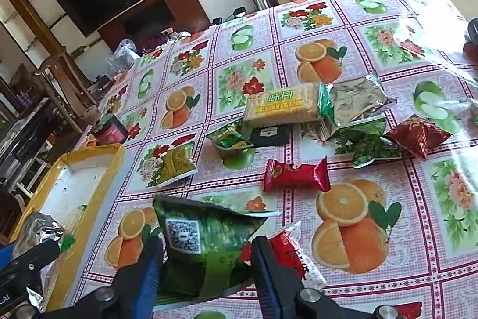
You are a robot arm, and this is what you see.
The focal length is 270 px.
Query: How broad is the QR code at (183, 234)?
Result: about 0.5 in
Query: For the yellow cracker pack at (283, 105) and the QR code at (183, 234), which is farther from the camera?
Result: the yellow cracker pack
